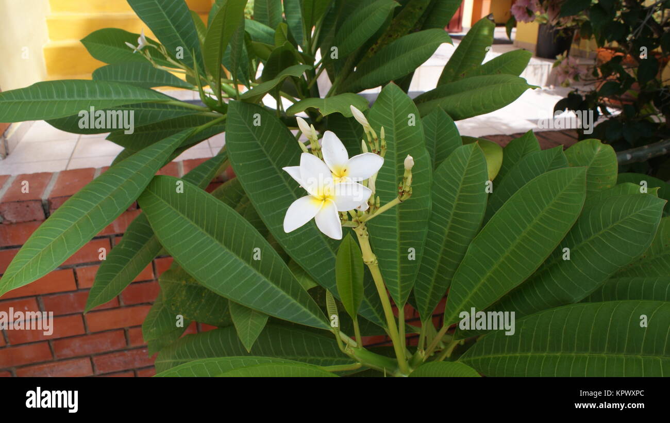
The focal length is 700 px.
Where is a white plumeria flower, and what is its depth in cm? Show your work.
Pixel: (322, 197)
Endpoints: (283, 167), (341, 225)
Size in pixels = √((341 − 283)² + (225 − 167)²) = 82 px
Real size ≈ 8.0 cm
Depth = focal length × real size / size in pixels = 700 × 8.0 / 82 = 68.3 cm
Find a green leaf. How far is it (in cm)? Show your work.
Pixel: (411, 212)
Endpoints: (395, 85), (399, 306)
Size in pixels = √((399 − 395)² + (306 − 85)²) = 221 px
Real size ≈ 28.0 cm
Depth = focal length × real size / size in pixels = 700 × 28.0 / 221 = 88.7 cm
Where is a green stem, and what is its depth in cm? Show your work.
Pixel: (382, 295)
Endpoints: (361, 224), (407, 373)
Size in pixels = √((407 − 361)² + (373 − 224)²) = 156 px
Real size ≈ 17.8 cm
Depth = focal length × real size / size in pixels = 700 × 17.8 / 156 = 79.9 cm
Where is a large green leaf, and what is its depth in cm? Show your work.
Pixel: (282, 192)
Endpoints: (230, 103), (382, 324)
Size in pixels = √((382 − 230)² + (324 − 103)²) = 268 px
Real size ≈ 35.6 cm
Depth = focal length × real size / size in pixels = 700 × 35.6 / 268 = 93.0 cm
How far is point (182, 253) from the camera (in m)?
0.858
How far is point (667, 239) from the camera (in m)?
0.918
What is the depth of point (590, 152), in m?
0.977
